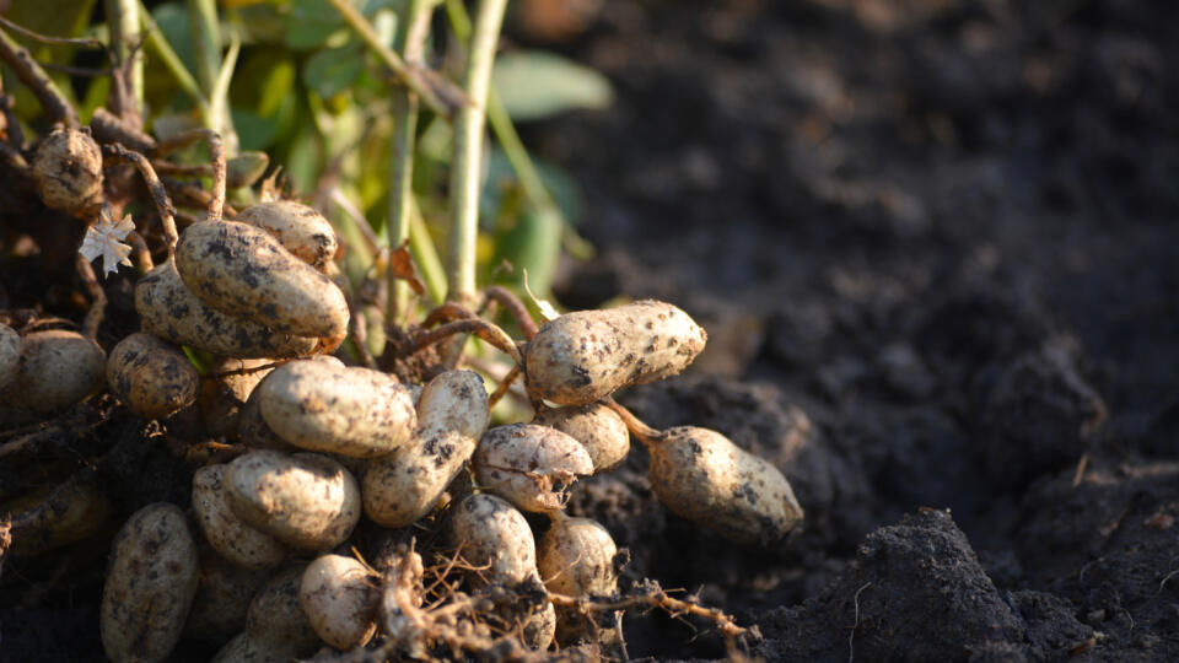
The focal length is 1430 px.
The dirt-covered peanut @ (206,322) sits 26.1 centimeters from the camera.
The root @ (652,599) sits 25.9 centimeters from the camera.
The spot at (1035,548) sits 30.9 centimeters from the camera.
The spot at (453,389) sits 26.5 centimeters from the camera.
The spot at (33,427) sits 27.0 centimeters from the camera.
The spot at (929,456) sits 35.8 centimeters from the camera.
